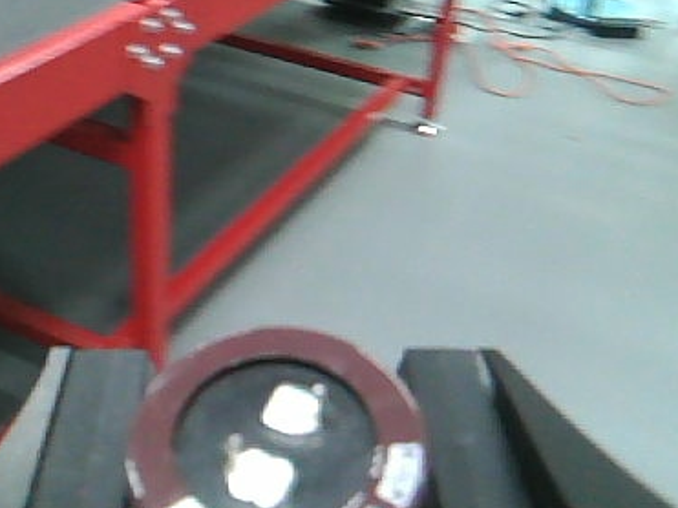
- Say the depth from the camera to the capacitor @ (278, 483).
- About 9.5 cm.
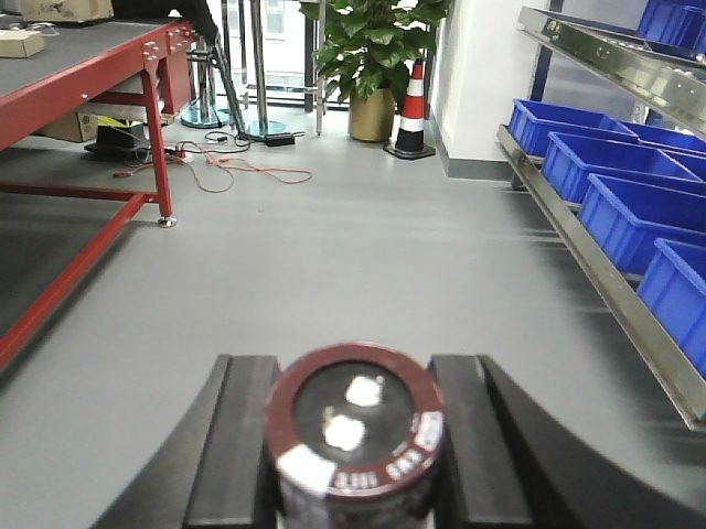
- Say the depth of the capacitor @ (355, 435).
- About 9.1 cm.
